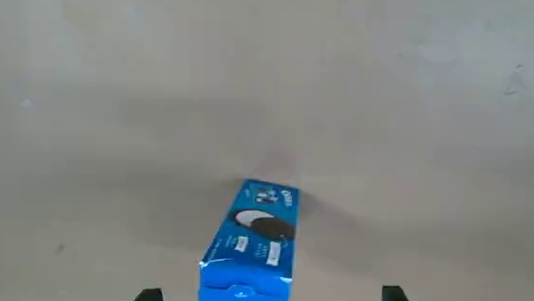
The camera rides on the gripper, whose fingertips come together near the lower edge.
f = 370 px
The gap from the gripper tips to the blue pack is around 0.10 metres.
